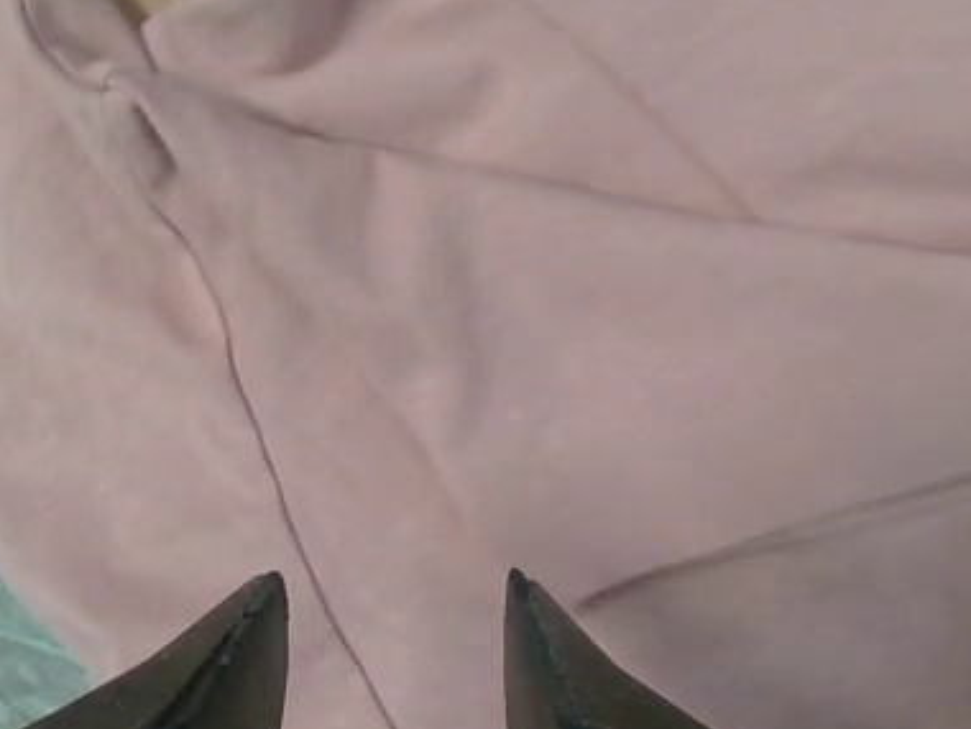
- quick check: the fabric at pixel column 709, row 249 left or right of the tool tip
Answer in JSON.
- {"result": "right"}
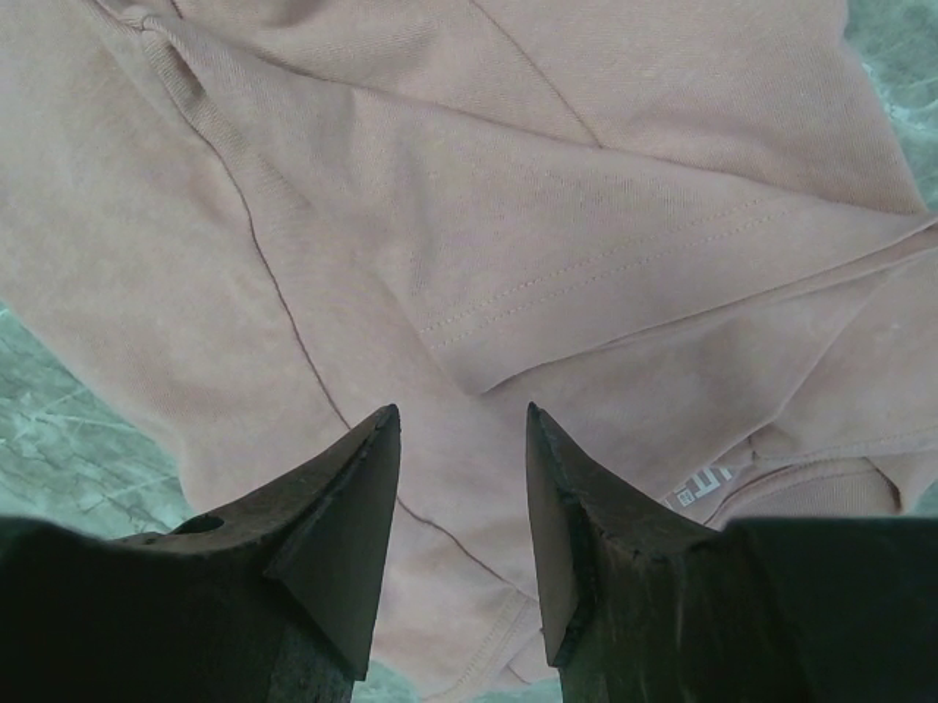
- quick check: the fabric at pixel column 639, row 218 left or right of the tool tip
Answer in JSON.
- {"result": "right"}
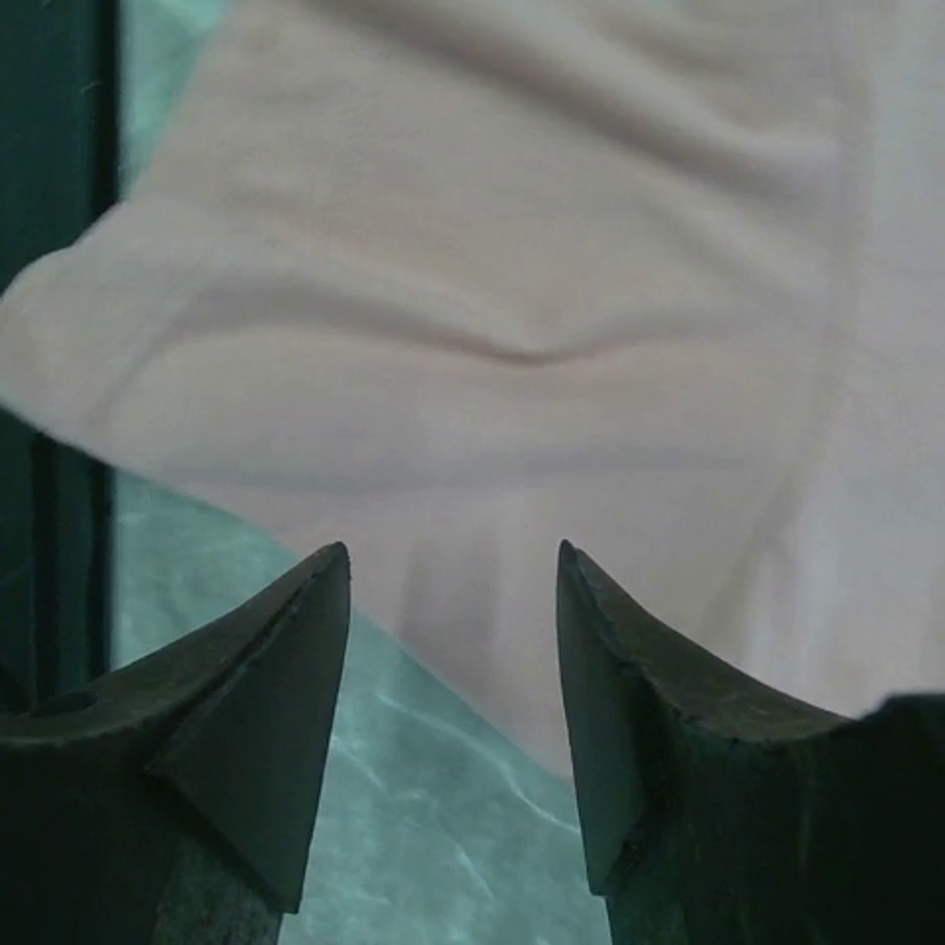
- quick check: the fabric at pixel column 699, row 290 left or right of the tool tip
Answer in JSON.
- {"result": "right"}
